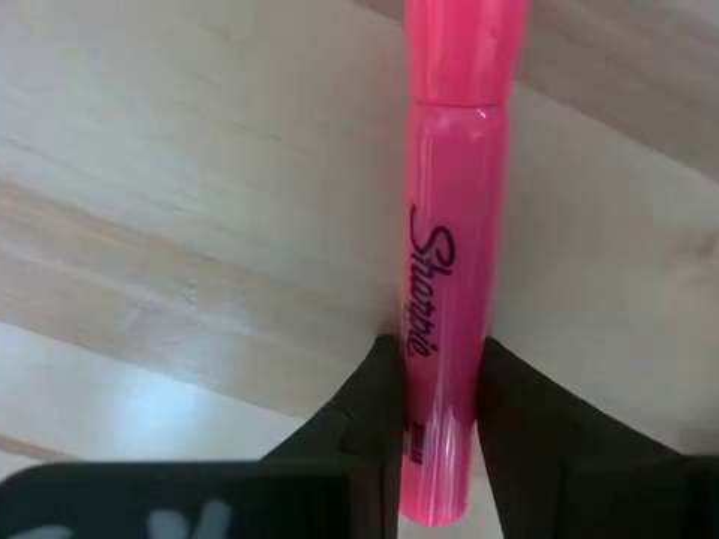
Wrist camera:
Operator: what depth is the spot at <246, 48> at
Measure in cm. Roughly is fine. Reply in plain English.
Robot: The spot at <246, 48> sits 8 centimeters from the camera.
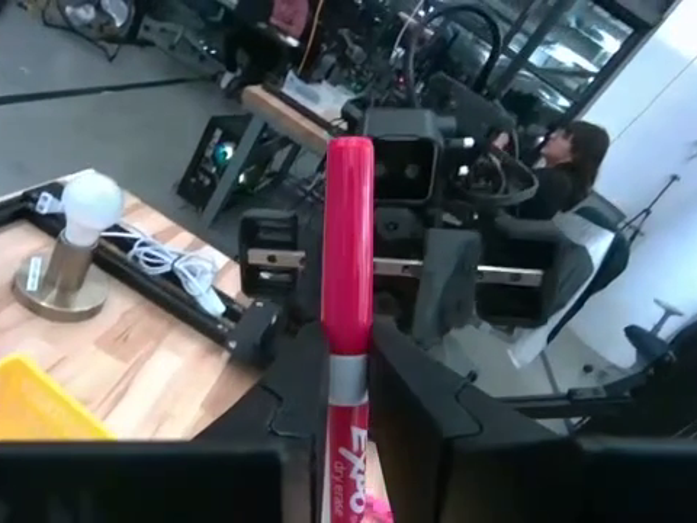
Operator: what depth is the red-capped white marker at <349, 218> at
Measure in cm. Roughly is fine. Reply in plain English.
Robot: The red-capped white marker at <349, 218> sits 10 centimeters from the camera.
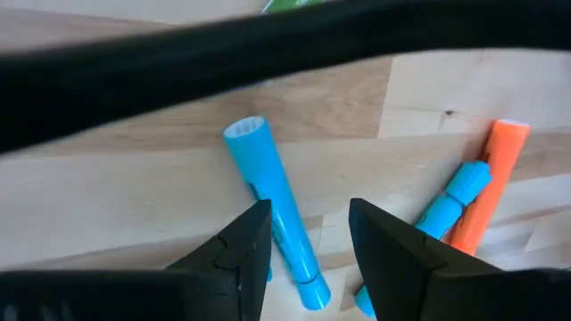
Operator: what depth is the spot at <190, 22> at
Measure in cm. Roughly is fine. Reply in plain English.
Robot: The spot at <190, 22> sits 10 centimeters from the camera.
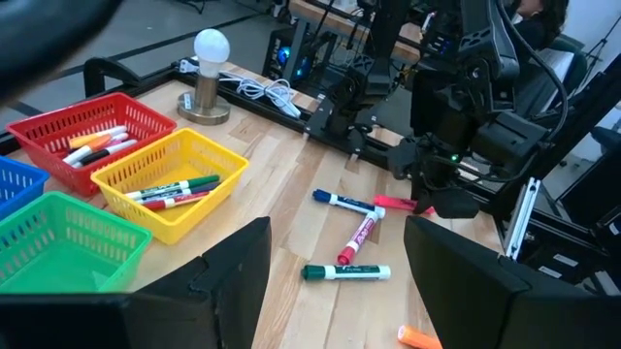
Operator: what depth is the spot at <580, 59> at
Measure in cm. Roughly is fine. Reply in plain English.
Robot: The spot at <580, 59> sits 184 centimeters from the camera.
